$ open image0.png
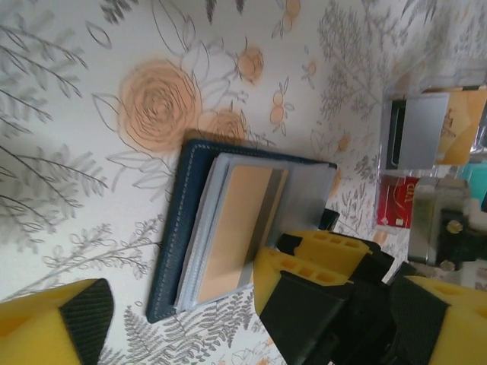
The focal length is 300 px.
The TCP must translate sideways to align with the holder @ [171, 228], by 39 mm left.
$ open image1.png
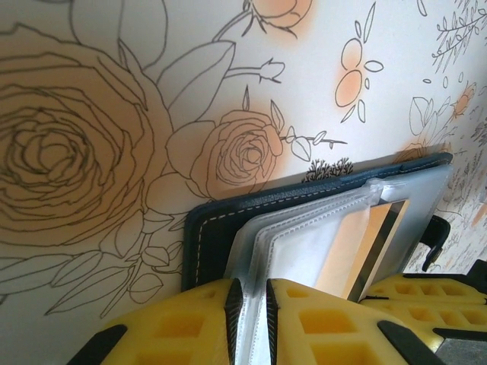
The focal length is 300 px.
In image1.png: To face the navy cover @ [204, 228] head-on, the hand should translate 12 mm left and 29 mm up.
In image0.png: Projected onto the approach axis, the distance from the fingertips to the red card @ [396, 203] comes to 254 mm.
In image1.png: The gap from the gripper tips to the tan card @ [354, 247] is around 53 mm.
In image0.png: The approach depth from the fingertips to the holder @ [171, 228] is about 54 mm.
